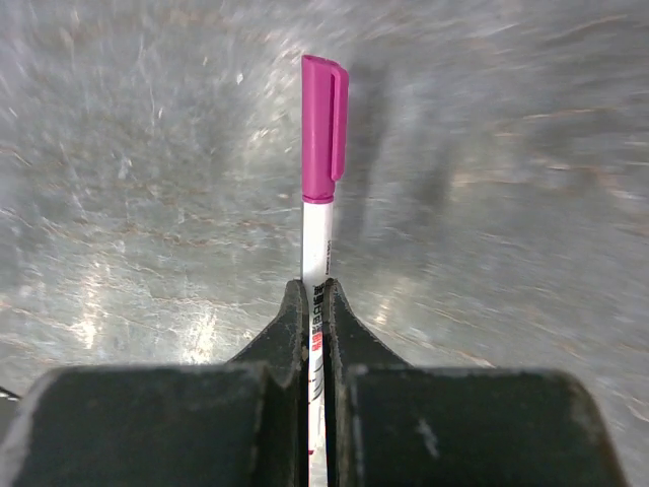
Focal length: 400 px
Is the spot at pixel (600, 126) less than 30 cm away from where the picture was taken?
Yes.

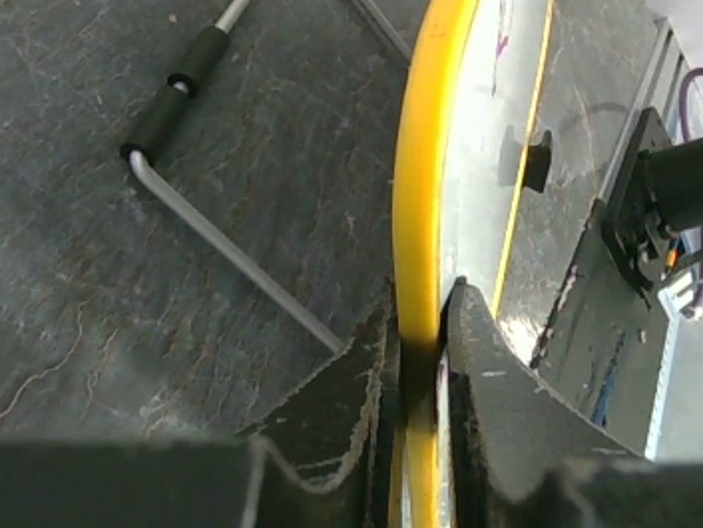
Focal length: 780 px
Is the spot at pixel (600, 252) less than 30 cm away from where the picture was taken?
No.

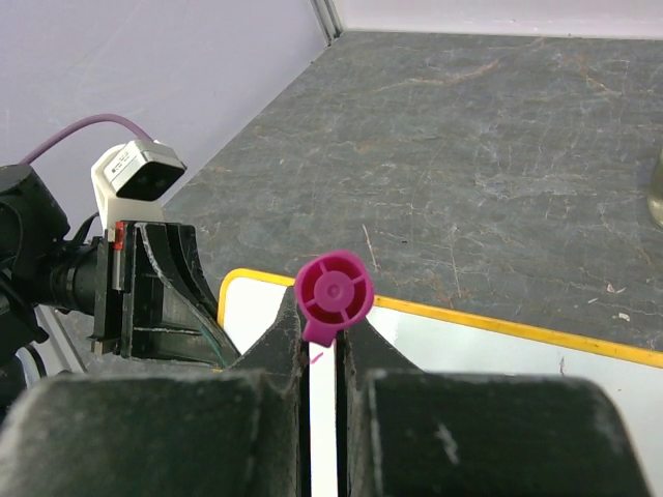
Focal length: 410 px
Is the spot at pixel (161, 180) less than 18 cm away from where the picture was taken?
No.

